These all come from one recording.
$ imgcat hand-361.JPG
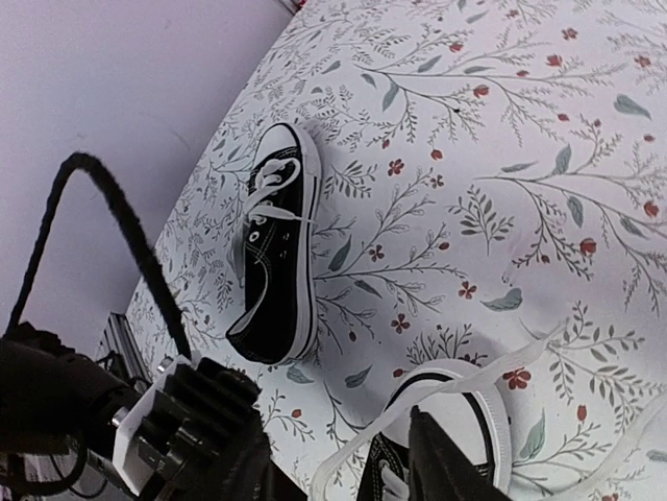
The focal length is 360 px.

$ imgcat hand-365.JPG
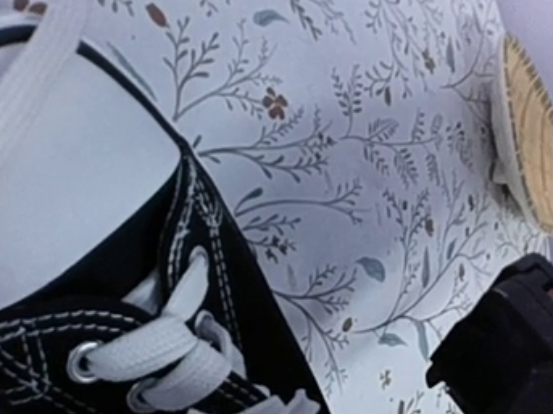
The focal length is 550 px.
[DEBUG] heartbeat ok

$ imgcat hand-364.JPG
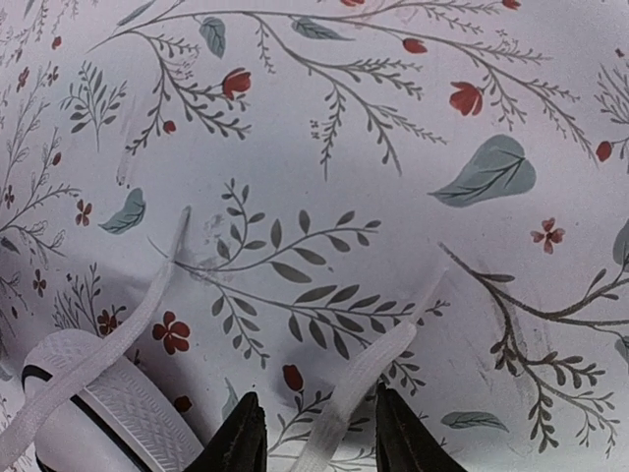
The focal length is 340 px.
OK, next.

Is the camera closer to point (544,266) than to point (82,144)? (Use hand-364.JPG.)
yes
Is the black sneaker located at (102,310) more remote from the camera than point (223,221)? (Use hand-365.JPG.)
no
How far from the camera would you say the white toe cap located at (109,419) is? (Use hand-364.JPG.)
Close to 8.1 cm.
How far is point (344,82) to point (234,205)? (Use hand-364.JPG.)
roughly 5.3 cm
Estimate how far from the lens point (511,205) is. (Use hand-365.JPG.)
46.5 cm from the camera.
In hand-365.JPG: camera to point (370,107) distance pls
Point (370,107) sits about 27.8 cm away.
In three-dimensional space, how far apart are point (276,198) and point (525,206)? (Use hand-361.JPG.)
20.7 cm or so.
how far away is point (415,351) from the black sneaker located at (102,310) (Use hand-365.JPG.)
Roughly 22.5 cm in a straight line.
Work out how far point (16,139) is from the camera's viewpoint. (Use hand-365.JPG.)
Close to 9.1 cm.
